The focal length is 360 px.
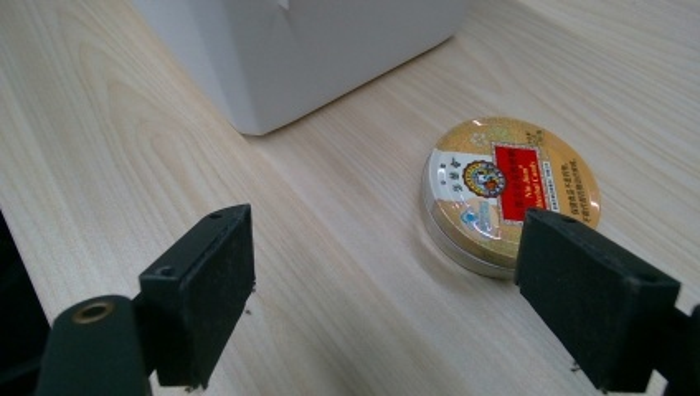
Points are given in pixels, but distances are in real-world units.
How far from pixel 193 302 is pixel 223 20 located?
9.4 cm

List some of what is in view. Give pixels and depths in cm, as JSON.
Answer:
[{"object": "tin", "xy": [507, 193], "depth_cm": 14.4}]

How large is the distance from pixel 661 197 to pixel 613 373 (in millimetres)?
155

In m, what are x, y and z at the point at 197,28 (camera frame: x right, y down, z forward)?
(-0.052, -0.058, 0.122)

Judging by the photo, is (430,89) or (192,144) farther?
(430,89)

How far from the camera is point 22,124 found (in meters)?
0.18

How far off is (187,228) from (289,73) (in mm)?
81

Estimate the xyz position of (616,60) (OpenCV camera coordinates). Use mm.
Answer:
(172, -89, 230)

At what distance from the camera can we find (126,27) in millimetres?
226

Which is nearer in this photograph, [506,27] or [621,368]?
[621,368]

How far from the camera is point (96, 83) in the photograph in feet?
0.66

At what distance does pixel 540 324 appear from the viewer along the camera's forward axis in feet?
0.47

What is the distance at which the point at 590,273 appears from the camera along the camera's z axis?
0.07 meters

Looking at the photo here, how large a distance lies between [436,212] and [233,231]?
8.6 cm

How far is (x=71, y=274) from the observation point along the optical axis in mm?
146

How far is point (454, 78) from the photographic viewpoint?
0.21 meters

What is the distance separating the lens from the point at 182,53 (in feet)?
0.59

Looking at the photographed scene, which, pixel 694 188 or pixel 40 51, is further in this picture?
pixel 40 51
